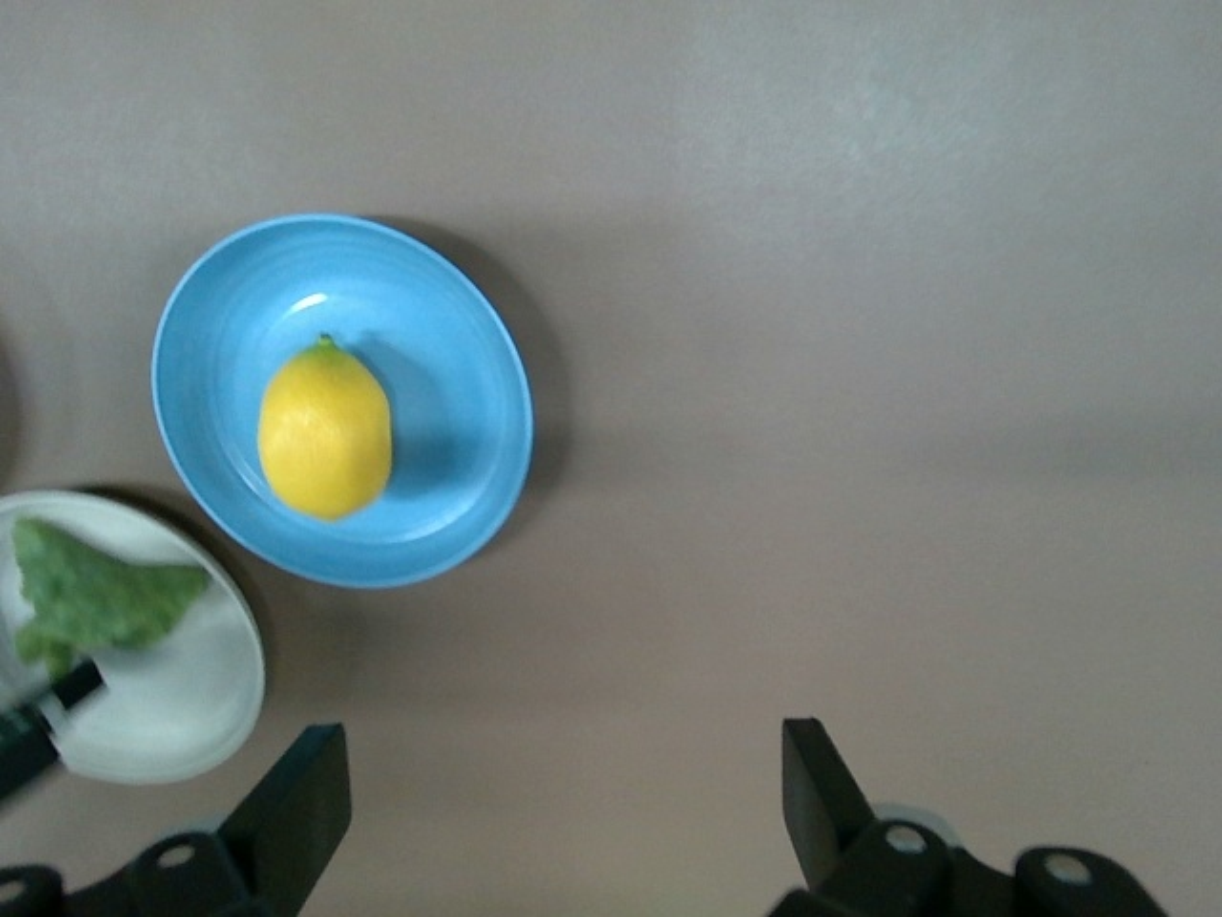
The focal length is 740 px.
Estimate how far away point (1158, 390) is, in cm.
37.4
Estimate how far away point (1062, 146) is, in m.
0.339
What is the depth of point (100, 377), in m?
0.407
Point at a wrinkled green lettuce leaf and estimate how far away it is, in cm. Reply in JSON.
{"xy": [96, 600], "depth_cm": 42.2}
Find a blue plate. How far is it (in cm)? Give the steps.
Pixel: (287, 281)
Edge pixels: (200, 259), (484, 543)
Size in pixels = √((484 - 200)² + (543 - 259)²) = 402 px
Physical size ≈ 19.8 cm
Depth = focal length × physical size / size in pixels = 740 × 19.8 / 402 = 36.4 cm
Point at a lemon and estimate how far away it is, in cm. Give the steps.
Pixel: (325, 411)
Edge pixels: (272, 382), (381, 491)
Size in pixels = √((381 - 272)² + (491 - 382)²) = 154 px
Physical size ≈ 7.3 cm
Depth = focal length × physical size / size in pixels = 740 × 7.3 / 154 = 35.1 cm
